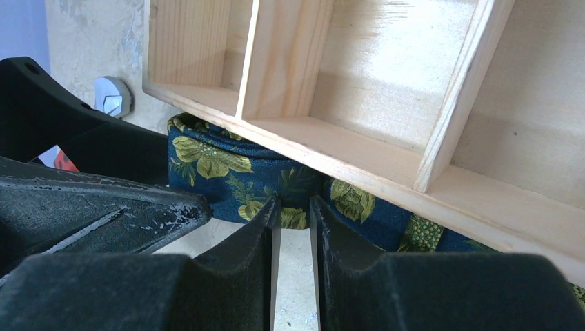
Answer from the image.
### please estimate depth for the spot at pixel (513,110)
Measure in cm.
I'd say 11 centimetres.

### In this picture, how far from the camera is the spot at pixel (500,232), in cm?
Looks like 8 centimetres.

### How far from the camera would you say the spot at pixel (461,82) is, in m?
Roughly 0.08 metres from the viewpoint.

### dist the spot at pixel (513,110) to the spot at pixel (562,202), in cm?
Straight line: 4 centimetres.

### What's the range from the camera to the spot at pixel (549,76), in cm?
10 centimetres.

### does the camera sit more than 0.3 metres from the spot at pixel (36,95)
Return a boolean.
false

